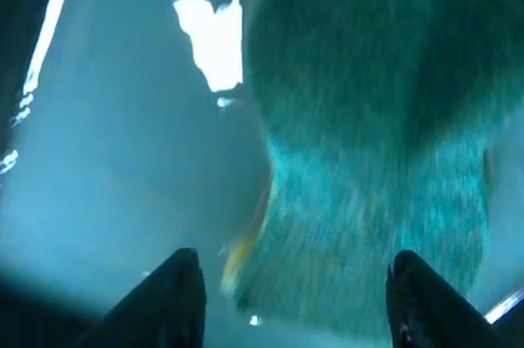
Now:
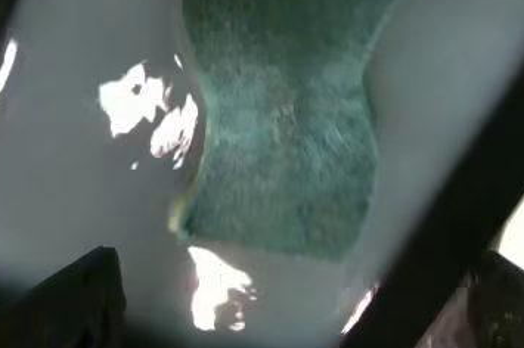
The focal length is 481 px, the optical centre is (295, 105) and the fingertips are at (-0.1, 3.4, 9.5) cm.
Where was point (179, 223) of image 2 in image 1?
[234, 290]
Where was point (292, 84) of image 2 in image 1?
[390, 168]
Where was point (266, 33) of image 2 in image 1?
[362, 106]
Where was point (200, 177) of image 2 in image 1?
[261, 242]
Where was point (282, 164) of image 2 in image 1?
[364, 254]
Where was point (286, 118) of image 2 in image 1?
[375, 206]
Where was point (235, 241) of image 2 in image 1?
[298, 321]
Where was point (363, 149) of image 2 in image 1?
[470, 236]
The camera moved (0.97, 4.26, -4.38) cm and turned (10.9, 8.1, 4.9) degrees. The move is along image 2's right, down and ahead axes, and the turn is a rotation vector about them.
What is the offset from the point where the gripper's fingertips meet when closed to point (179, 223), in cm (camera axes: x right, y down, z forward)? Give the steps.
Match in image 1: (234, 290)
Lens distortion: small
Corrected for the turn = (234, 290) rotated by (-10.9, -8.1, -4.9) degrees = (176, 421)
Shift in y = 421 − 223 = 198 px
Pixels from centre = 421 − 105 = 316 px
Depth = (focal length × move down − pixels from centre × move ahead) ÷ shift = (481 × 4.26 − 316 × (-4.38)) ÷ 198 = (2049.06 − (-1384.08)) ÷ 198 = 3433.14 ÷ 198 = 17.3 cm
Right of the camera = (x − centre x) × depth ÷ focal length = (179 − 295) × 17.3 ÷ 481 = -4.2 cm
Down from the camera = (y − centre y) × depth ÷ focal length = (223 − 105) × 17.3 ÷ 481 = 4.2 cm
From the fingertips = (right, down, depth) − fingertips = (-4.2, 4.2, 17.3) − (-0.1, 3.4, 9.5) = (-4.1, 0.8, 7.8) cm
Between the fingers? no
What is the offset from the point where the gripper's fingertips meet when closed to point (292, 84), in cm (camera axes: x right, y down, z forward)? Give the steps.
Match in image 1: (390, 168)
Lens distortion: small
Corrected for the turn = (390, 168) rotated by (-10.9, -8.1, -4.9) degrees = (332, 257)
Shift in y = 257 − 84 = 173 px
Pixels from centre = 257 − 105 = 152 px
Depth = (focal length × move down − pixels from centre × move ahead) ÷ shift = (481 × 4.26 − 152 × (-4.38)) ÷ 173 = (2049.06 − (-665.76)) ÷ 173 = 2714.82 ÷ 173 = 15.7 cm
Right of the camera = (x − centre x) × depth ÷ focal length = (292 − 295) × 15.7 ÷ 481 = -0.1 cm
Down from the camera = (y − centre y) × depth ÷ focal length = (84 − 105) × 15.7 ÷ 481 = -0.7 cm
From the fingertips = (right, down, depth) − fingertips = (-0.1, -0.7, 15.7) − (-0.1, 3.4, 9.5) = (0.0, -4.1, 6.2) cm
Between the fingers? no
